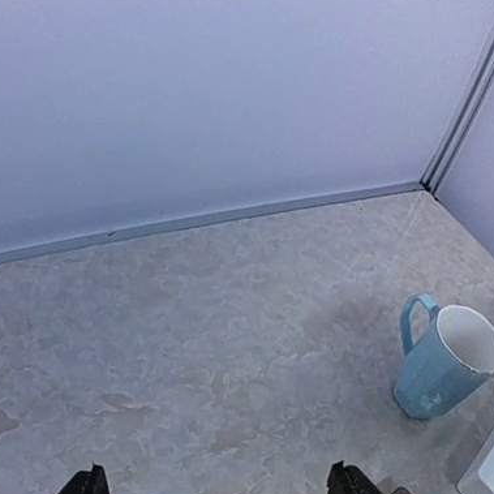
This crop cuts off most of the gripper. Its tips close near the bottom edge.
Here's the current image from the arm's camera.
Q1. Given the gripper's current pointing direction, how far ahead of the fingertips is the light-blue mug at (425, 389)?
A1. 24.5 cm

Q2. Does the end effector need a leftward or rightward shift to align with the light-blue mug at (425, 389)?
A2. Right

